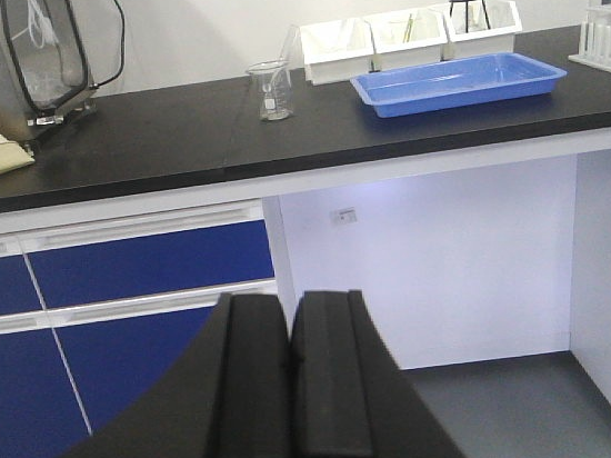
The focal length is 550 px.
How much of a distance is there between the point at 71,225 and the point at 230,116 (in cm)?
37.5

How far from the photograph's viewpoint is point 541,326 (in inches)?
54.73

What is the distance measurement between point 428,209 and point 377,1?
0.56m

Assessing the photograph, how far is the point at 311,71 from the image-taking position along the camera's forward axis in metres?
1.20

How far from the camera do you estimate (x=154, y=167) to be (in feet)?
2.78

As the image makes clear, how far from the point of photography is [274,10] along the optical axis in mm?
1388

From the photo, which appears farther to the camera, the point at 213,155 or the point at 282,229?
the point at 282,229

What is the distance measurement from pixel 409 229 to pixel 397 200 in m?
0.08

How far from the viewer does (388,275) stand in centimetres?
131.9

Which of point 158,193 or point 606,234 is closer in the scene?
point 158,193

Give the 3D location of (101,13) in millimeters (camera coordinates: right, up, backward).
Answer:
(-532, 560, -1385)

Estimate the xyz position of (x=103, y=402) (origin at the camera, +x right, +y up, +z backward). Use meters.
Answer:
(-0.363, -0.311, -1.001)

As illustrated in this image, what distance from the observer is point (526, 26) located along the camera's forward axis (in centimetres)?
141.7

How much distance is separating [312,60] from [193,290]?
1.887 feet

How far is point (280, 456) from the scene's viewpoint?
0.07 m

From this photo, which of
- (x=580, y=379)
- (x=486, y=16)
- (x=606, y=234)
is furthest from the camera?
(x=580, y=379)

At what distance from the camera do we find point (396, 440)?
0.07 metres

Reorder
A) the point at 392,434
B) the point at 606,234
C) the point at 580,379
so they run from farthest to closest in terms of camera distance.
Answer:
the point at 580,379, the point at 606,234, the point at 392,434

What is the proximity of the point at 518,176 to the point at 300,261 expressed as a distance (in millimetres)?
523

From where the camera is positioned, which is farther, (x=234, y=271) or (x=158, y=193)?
(x=234, y=271)

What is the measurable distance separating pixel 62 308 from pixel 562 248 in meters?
1.07

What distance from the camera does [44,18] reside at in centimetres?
116.8

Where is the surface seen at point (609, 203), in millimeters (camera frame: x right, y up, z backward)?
(593, 50, -1103)
